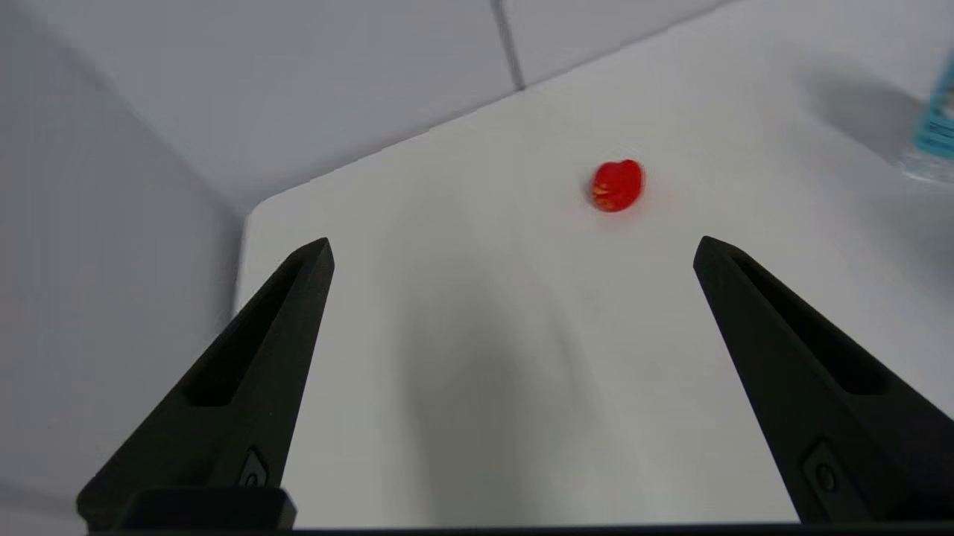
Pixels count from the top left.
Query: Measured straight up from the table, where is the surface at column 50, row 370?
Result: Its height is 14.1 cm.
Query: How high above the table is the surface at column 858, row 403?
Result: Its height is 24.3 cm.
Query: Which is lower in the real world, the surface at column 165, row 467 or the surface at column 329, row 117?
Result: The surface at column 329, row 117 is lower.
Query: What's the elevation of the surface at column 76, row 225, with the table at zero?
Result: It's 15.9 cm up.
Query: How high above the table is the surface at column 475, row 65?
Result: Its height is 4.4 cm.
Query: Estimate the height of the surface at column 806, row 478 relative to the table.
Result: It's 22.9 cm up.
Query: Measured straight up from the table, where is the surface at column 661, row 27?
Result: It's 0.0 cm up.
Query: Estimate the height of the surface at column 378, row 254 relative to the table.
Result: Its height is 0.0 cm.
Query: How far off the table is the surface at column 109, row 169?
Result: It's 15.1 cm up.
